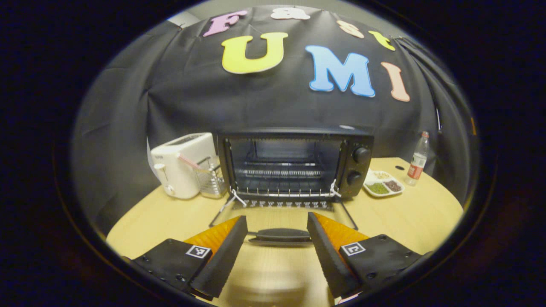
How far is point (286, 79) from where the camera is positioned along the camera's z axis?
515 mm

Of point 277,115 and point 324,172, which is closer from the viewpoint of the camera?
point 324,172

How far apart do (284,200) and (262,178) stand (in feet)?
0.36

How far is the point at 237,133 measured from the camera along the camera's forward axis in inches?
10.84

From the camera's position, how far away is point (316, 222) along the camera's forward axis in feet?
0.39

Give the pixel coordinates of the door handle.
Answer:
[279, 235]

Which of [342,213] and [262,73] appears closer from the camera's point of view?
[342,213]

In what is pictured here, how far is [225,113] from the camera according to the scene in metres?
0.57

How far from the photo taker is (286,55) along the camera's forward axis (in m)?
0.47

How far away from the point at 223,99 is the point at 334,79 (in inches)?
20.90

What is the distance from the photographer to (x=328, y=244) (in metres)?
0.07

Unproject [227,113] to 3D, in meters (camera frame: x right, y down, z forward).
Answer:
(-0.209, -0.223, 0.574)

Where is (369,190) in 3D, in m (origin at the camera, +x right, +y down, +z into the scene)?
(0.294, 0.120, 0.327)

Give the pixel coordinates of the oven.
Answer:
[294,164]

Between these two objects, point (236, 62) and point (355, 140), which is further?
point (236, 62)

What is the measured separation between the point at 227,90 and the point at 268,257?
0.68 metres

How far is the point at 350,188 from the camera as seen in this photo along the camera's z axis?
0.30 m

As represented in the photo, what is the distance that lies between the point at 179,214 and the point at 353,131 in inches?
19.54

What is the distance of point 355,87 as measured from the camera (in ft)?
1.66
